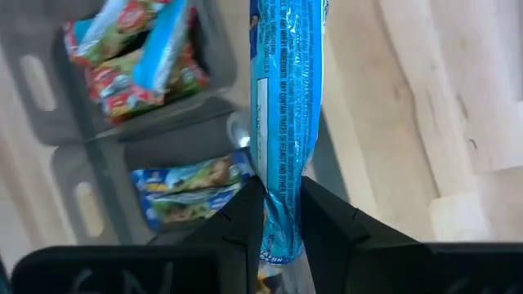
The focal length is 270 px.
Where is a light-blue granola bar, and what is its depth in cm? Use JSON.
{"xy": [285, 106], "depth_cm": 9.2}
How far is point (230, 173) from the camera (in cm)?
27.0
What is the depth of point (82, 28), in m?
0.277
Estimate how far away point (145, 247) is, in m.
0.038
